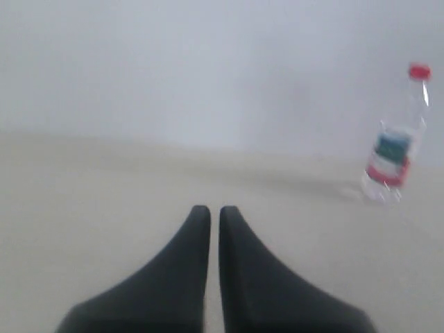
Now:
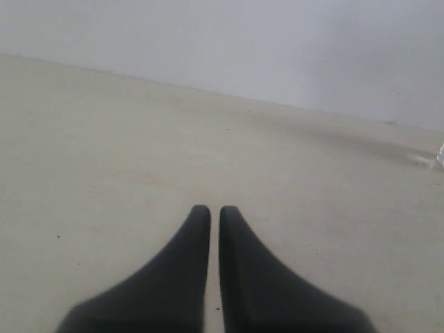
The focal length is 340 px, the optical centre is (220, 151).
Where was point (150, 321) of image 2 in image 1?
on the gripper
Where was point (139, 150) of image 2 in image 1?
[66, 219]
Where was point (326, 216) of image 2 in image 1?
hidden
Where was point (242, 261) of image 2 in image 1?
on the gripper
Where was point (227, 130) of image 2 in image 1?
[162, 184]
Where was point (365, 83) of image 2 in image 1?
[287, 126]
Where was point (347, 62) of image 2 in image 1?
[268, 109]
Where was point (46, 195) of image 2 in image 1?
out of view
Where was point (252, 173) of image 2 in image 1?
hidden
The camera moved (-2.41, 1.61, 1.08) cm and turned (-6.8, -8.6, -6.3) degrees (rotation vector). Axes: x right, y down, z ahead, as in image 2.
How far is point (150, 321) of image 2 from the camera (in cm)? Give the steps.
Match in image 1: it moves with the camera, so can't triangulate
Depth by eye ≈ 5.0 cm
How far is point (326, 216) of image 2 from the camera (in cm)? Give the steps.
Match in image 1: hidden, so can't triangulate
Depth by eye ≈ 41.3 cm
